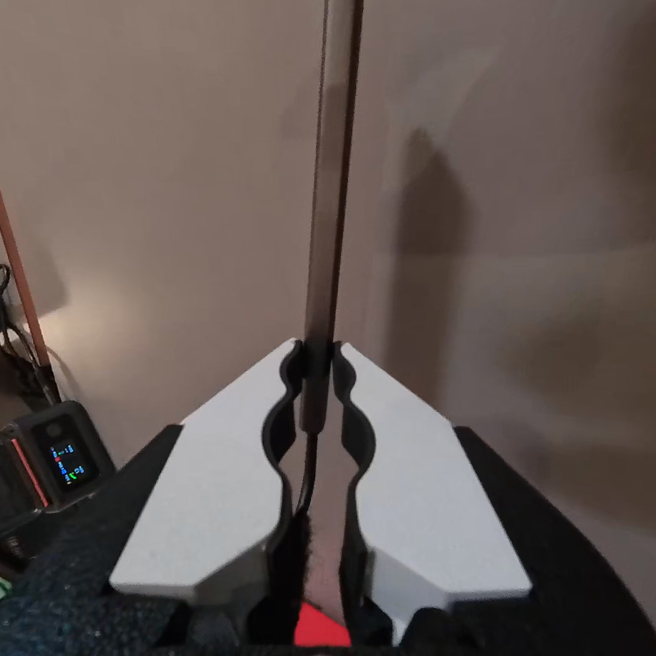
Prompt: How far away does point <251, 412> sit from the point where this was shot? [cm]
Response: about 9.7 centimetres

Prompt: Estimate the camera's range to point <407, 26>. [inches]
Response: about 5.6 inches

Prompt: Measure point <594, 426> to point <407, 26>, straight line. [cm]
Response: about 13.5 centimetres

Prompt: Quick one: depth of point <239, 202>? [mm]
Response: about 193 millimetres

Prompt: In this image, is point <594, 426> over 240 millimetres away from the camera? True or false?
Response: false

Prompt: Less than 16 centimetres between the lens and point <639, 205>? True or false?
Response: true

